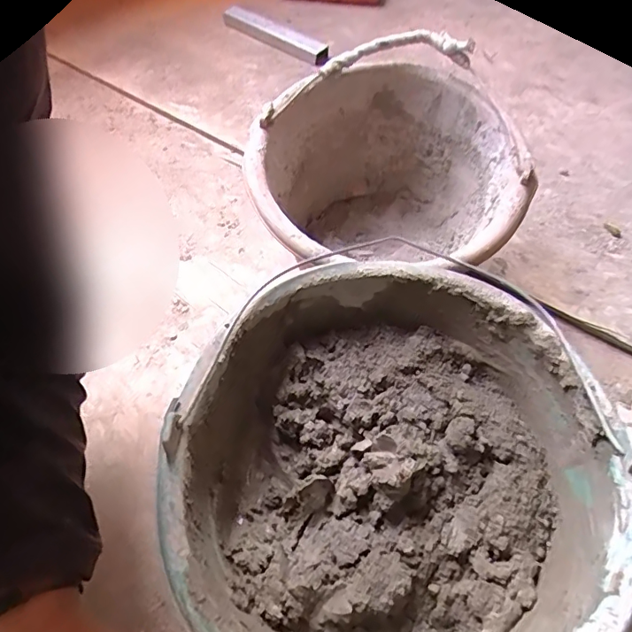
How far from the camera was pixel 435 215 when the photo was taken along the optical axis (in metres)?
0.560

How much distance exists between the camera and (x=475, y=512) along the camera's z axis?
0.314 metres

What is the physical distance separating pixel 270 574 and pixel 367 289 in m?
0.197

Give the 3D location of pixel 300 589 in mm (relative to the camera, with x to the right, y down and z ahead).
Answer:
(-9, 158, 287)

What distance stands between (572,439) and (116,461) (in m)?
0.380

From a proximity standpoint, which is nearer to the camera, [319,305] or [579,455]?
[579,455]

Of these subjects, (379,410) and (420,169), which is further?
(420,169)

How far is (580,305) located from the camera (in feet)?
1.767

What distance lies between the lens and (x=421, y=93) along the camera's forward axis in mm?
488

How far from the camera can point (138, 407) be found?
1.597 ft

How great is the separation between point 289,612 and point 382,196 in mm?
437

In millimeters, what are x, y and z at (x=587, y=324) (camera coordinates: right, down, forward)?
(288, 9, 527)

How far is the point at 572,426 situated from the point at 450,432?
74mm

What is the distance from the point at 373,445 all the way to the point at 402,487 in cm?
3.7

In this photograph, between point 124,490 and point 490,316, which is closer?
point 490,316

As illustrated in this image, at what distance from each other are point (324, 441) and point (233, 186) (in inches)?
16.60

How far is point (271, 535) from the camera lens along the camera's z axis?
32.8 cm

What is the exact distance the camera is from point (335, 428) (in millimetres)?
354

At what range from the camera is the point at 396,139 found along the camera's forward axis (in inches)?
20.98

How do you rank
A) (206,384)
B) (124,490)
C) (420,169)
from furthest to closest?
(420,169)
(124,490)
(206,384)

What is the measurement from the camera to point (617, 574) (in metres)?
0.249

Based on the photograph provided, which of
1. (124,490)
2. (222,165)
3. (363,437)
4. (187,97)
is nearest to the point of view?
(363,437)

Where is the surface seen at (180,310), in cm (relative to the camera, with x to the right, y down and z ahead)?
(-15.1, -0.6, 55.3)
